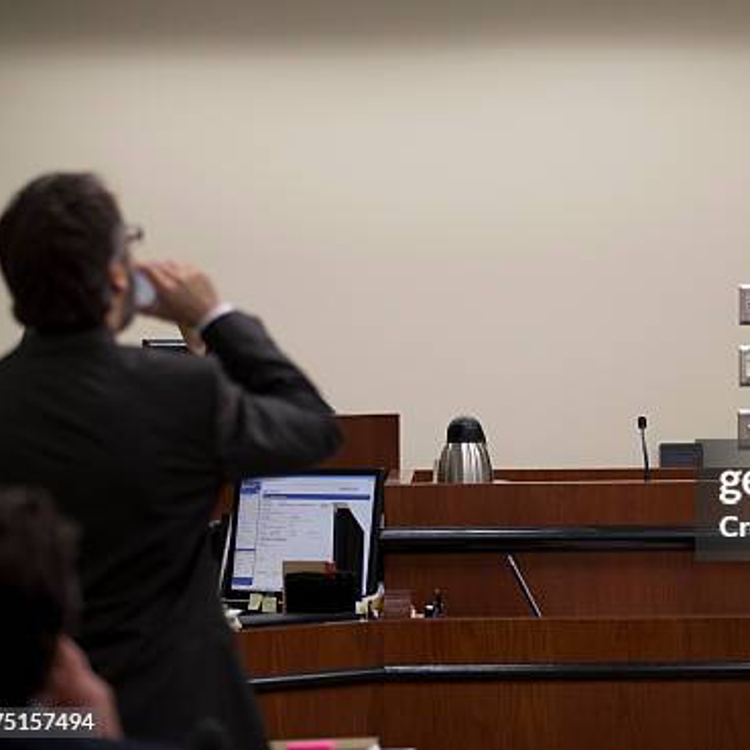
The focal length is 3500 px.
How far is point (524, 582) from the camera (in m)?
7.801
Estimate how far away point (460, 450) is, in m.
8.766
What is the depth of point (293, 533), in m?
7.555
